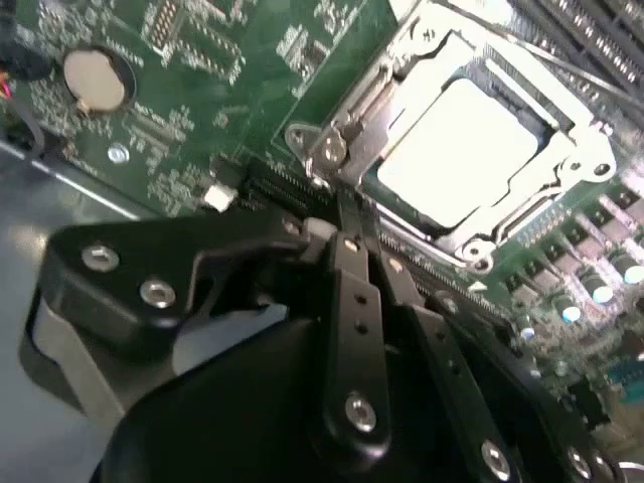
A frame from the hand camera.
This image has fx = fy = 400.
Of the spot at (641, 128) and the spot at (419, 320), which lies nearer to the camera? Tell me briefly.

That's the spot at (419, 320).

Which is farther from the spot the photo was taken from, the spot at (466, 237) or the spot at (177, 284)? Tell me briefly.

Farther: the spot at (466, 237)

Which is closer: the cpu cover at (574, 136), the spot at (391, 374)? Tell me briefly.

It looks like the spot at (391, 374) is nearer.

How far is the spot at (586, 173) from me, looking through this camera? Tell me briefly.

The spot at (586, 173) sits about 14.0 cm away.

